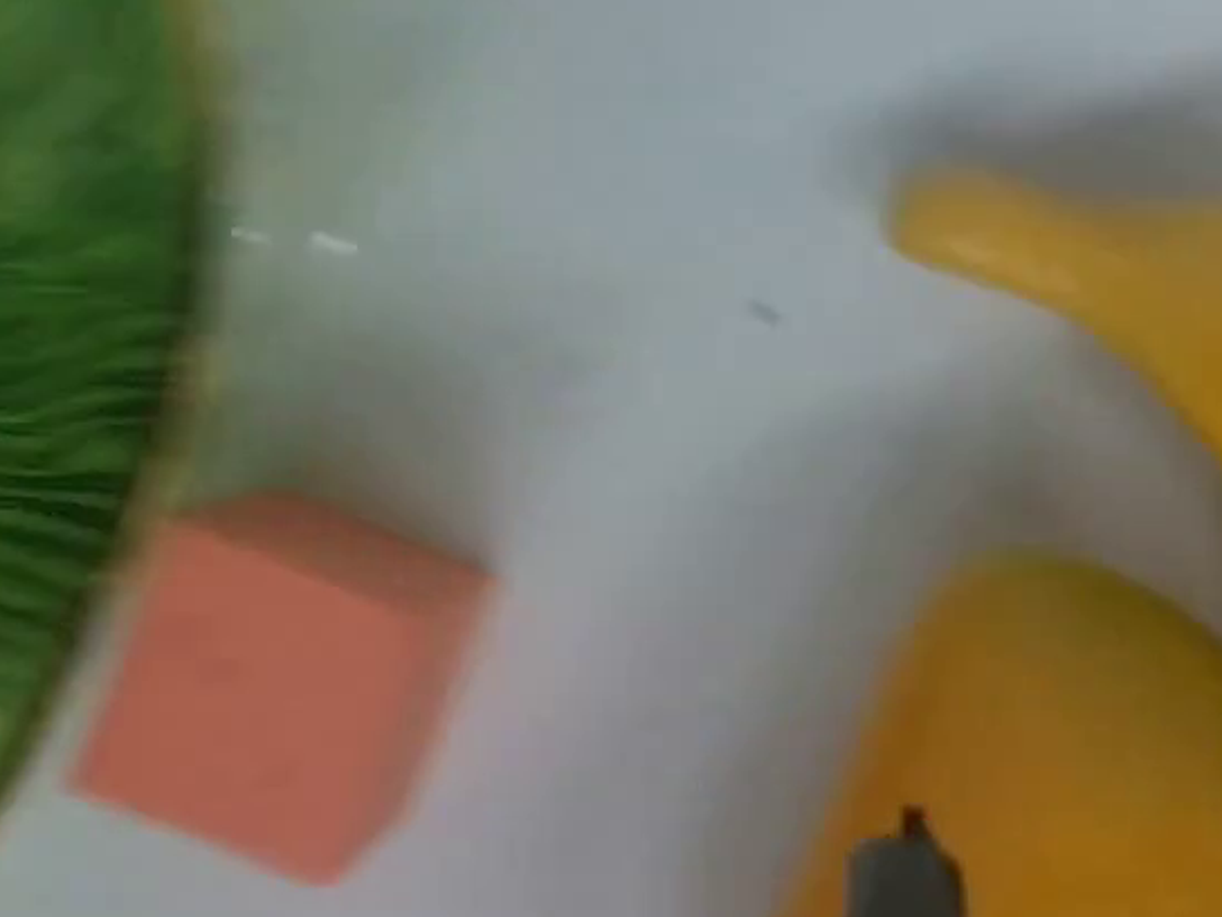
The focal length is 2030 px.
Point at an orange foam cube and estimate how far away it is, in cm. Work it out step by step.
Pixel: (261, 738)
Edges: (222, 847), (341, 512)
Span in the image = √((341 - 222)² + (847 - 512)²) = 356 px
Physical span ≈ 4.7 cm
Depth = focal length · physical span / span in the image = 2030 · 4.7 / 356 = 26.8 cm
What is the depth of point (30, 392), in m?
0.279
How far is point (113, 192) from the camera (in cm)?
27.1
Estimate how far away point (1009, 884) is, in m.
0.224
